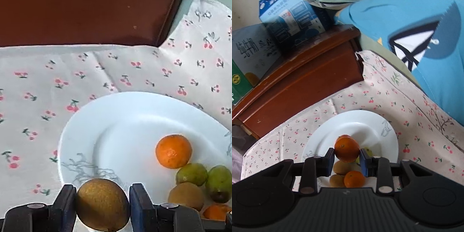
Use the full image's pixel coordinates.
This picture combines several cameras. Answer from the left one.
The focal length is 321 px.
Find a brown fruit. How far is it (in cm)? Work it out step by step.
Location: (102, 211)
Endpoints: (99, 231), (106, 179)
Size in the image = sqrt((106 - 99)^2 + (231 - 179)^2) = 52 px
True size ≈ 2.4 cm
Depth = focal length * true size / size in the image = 321 * 2.4 / 52 = 14.8 cm
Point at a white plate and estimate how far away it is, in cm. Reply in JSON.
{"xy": [131, 119], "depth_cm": 32.5}
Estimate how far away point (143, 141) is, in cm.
30.8
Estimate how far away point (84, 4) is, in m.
0.36
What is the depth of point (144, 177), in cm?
27.7
